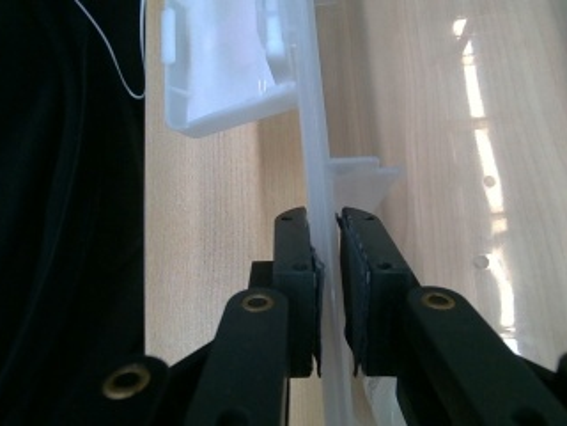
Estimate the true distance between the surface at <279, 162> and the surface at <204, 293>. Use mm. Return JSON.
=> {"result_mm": 73}
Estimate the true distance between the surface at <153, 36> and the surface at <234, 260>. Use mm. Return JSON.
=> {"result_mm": 131}
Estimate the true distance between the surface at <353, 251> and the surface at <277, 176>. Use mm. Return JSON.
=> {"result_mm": 112}
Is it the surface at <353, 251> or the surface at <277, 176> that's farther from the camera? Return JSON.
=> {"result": "surface at <277, 176>"}
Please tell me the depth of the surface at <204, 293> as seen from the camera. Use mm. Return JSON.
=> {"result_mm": 182}
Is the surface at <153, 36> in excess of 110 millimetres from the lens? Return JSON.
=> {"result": true}
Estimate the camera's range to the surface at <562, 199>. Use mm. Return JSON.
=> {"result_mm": 176}
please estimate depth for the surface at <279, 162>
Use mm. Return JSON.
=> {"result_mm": 192}
